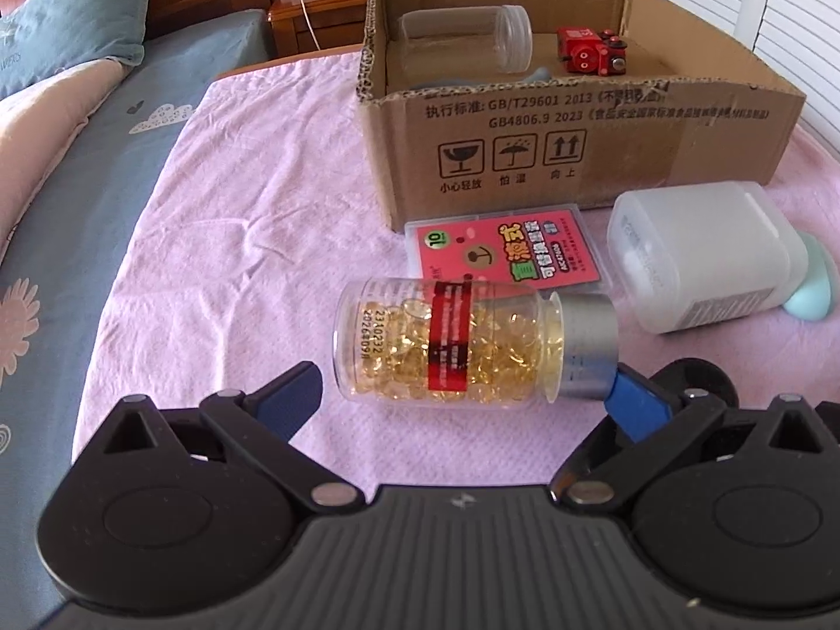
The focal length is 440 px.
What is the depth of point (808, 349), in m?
0.16
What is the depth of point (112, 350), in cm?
16.8
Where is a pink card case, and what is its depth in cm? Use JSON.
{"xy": [509, 248], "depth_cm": 19.6}
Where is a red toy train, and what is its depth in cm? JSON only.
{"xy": [590, 52], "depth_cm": 28.3}
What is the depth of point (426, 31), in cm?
26.6
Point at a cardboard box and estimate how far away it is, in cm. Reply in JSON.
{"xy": [585, 145], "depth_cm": 19.1}
